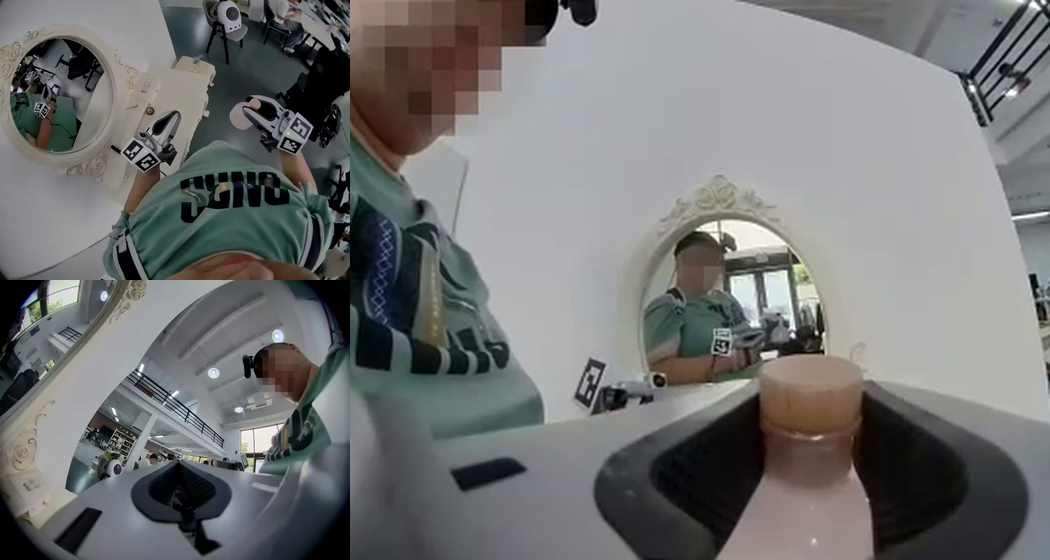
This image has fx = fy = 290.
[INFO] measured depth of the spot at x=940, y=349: 23.1 inches.
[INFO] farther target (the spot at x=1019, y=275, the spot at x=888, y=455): The spot at x=1019, y=275.
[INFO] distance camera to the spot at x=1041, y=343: 19.4 inches.
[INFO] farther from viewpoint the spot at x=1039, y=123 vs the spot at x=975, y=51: The spot at x=975, y=51.
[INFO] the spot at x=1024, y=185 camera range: 93.6 inches.
